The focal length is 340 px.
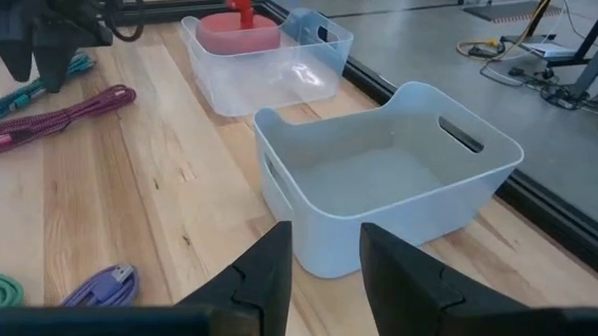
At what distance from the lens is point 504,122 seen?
2.35 meters

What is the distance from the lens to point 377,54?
3.10m

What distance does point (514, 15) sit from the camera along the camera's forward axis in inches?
163.19

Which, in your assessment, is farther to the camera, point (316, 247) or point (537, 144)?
point (537, 144)

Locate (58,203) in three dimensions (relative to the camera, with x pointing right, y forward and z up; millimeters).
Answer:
(-214, 297, -31)

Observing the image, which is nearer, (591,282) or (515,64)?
(591,282)

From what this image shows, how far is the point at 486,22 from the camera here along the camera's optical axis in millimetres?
3999

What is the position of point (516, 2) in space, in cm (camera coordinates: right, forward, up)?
(286.2, 455.9, 217.8)

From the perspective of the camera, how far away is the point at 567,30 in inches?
130.84

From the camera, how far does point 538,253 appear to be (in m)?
0.30

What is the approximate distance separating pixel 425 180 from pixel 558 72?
3.44 meters

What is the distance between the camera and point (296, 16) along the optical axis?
0.54 meters

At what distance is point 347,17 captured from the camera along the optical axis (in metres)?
3.82

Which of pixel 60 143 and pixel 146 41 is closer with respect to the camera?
pixel 60 143

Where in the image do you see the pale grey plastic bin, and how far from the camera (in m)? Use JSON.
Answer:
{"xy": [399, 166], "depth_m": 0.377}

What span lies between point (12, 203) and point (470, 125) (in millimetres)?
418

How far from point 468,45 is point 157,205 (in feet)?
12.30

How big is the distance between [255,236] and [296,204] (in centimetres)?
7.3
